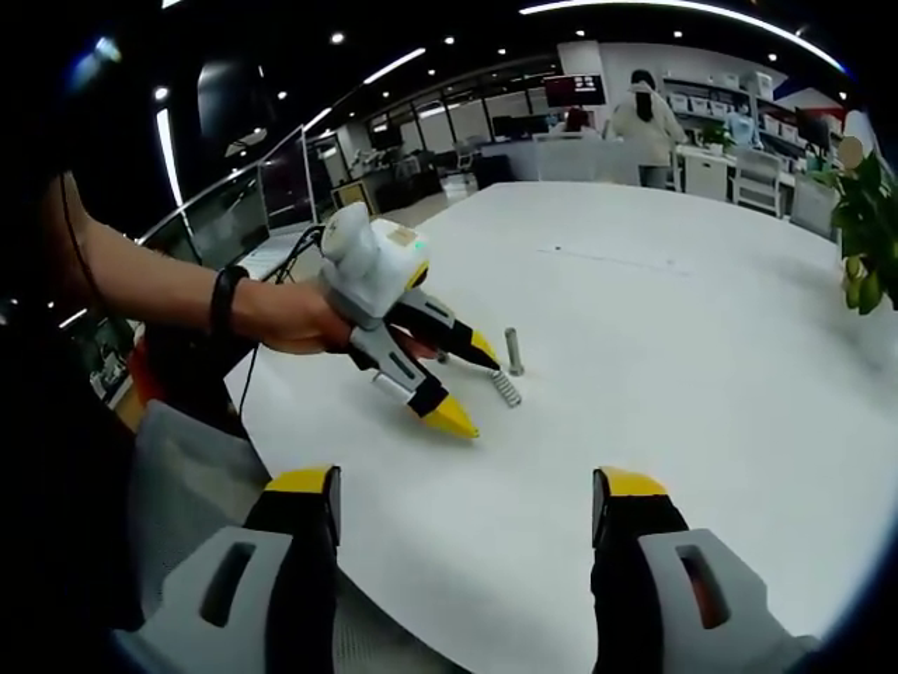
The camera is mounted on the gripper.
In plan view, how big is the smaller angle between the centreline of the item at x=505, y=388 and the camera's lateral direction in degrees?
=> 68
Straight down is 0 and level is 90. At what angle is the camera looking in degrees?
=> 53
